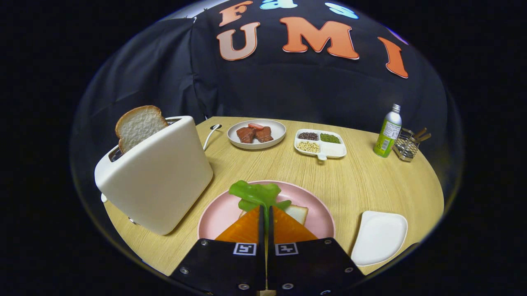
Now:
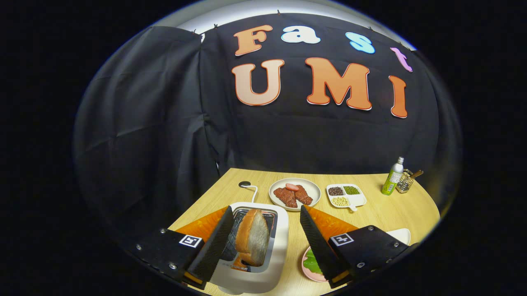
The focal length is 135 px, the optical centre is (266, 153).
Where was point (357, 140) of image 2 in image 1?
[344, 89]
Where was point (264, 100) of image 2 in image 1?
[243, 54]
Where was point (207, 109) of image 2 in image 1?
[196, 70]
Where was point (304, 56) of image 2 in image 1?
[279, 18]
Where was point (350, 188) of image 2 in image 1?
[330, 136]
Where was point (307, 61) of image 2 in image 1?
[281, 19]
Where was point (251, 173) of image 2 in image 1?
[228, 119]
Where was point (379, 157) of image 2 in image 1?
[377, 113]
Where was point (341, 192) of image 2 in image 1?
[315, 138]
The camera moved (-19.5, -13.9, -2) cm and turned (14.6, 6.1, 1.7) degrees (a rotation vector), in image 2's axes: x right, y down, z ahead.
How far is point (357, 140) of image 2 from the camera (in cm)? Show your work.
Same point in image 1: (344, 89)
Lens distortion: too large to triangulate
Depth by eye ≈ 62.7 cm
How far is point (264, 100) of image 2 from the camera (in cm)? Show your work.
Same point in image 1: (243, 54)
Lens distortion: too large to triangulate
Depth by eye ≈ 70.7 cm
